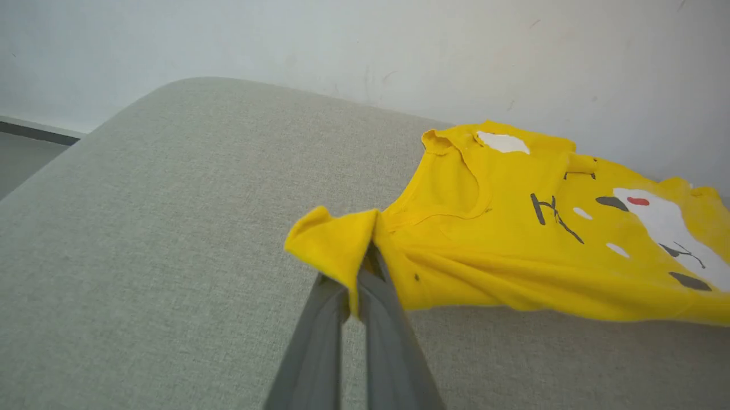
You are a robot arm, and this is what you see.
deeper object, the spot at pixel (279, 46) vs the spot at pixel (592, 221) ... The spot at pixel (279, 46)
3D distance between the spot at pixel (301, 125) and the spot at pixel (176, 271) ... 21.0cm
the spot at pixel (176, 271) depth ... 19.0cm
